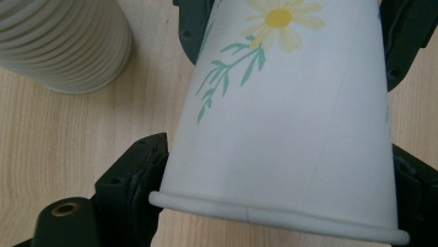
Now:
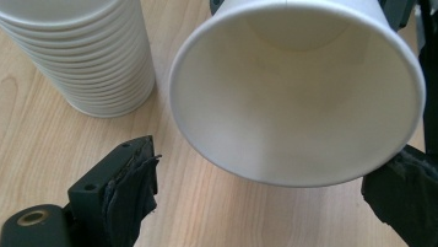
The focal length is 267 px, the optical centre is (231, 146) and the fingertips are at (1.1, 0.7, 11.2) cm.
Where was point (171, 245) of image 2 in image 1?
[177, 226]
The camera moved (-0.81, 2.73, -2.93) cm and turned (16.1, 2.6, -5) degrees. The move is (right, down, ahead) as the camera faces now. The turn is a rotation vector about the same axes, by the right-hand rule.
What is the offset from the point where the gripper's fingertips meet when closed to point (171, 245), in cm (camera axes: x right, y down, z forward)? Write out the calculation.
In image 1: (177, 226)
Lens distortion: small
With the camera's turn undone = (177, 226) rotated by (-16.1, -2.6, 5) degrees = (144, 313)
Shift in y = 313 − 245 = 68 px
Pixels from centre = 313 − 146 = 167 px
Depth = (focal length × move down − pixels from centre × move ahead) / shift = (267 × 2.73 − 167 × (-2.93)) / 68 = (728.91 − (-489.31)) / 68 = 1218.22 / 68 = 17.9 cm
Right of the camera = (x − centre x) × depth / focal length = (171 − 231) × 17.9 / 267 = -4.0 cm
Down from the camera = (y − centre y) × depth / focal length = (245 − 146) × 17.9 / 267 = 6.6 cm
Offset = (right, down, depth) − fingertips = (-4.0, 6.6, 17.9) − (1.1, 0.7, 11.2) = (-5.1, 5.9, 6.7) cm
Would the fingertips close on that exact spot? no
